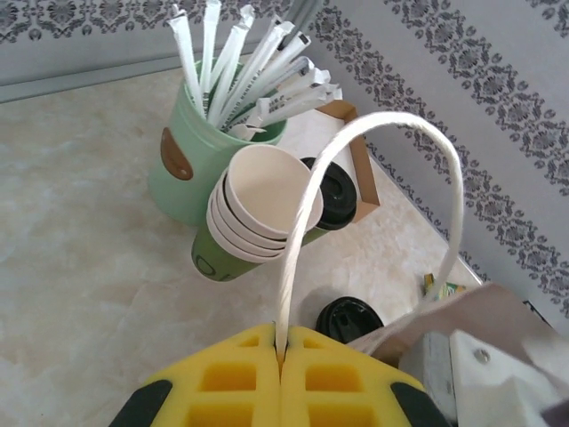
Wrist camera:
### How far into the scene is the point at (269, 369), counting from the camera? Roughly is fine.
7 cm

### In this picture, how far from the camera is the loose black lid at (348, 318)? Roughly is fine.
43 cm

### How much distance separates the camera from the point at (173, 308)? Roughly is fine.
36 cm

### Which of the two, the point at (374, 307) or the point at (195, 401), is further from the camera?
The point at (374, 307)

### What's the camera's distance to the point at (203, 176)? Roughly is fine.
34 cm

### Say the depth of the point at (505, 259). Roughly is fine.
68 cm

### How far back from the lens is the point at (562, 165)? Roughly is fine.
55 cm

